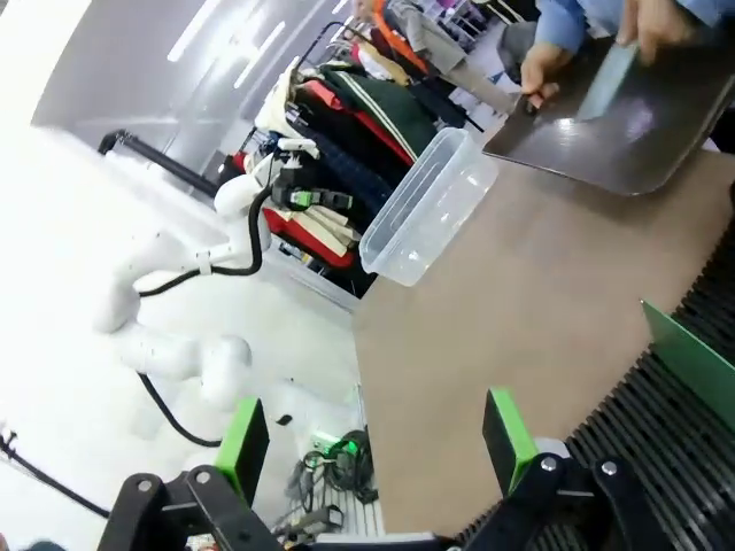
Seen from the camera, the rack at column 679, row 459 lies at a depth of 20.7 cm.
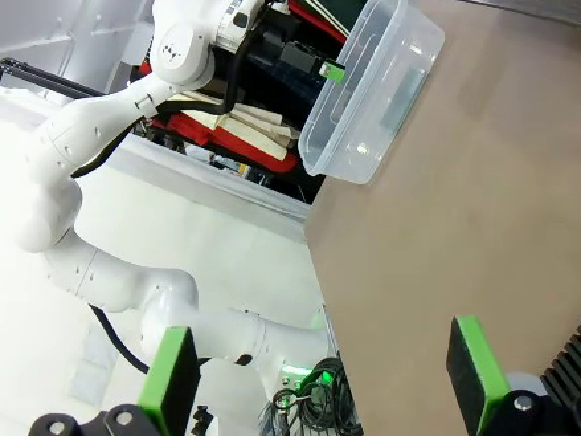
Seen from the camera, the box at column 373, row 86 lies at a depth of 69.9 cm.
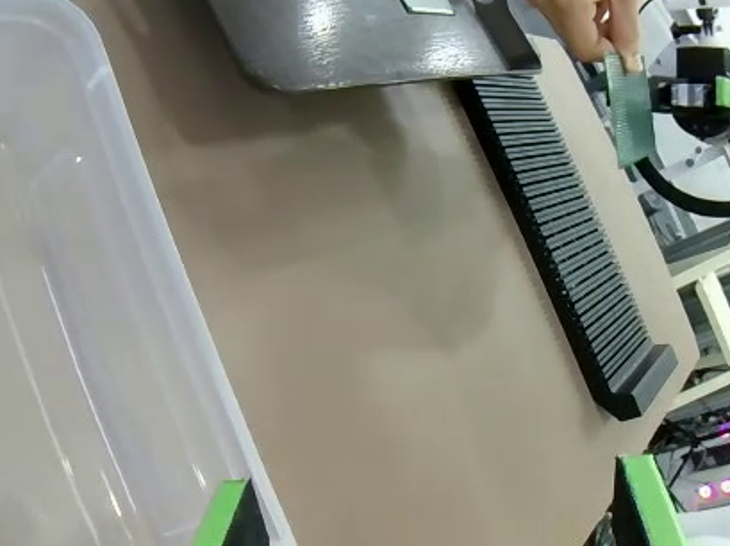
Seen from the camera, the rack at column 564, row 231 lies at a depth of 73.2 cm.
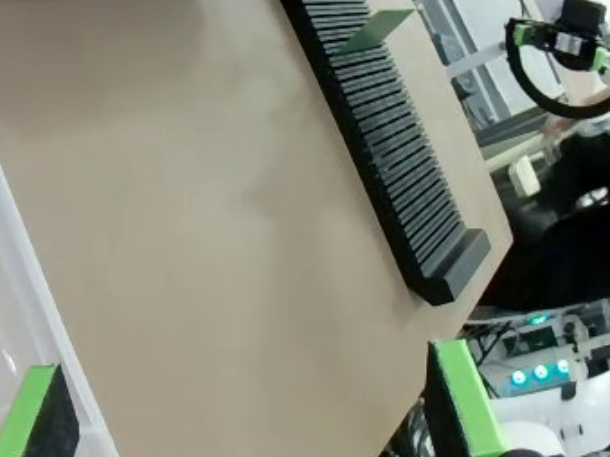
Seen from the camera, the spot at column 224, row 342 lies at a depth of 47.6 cm.
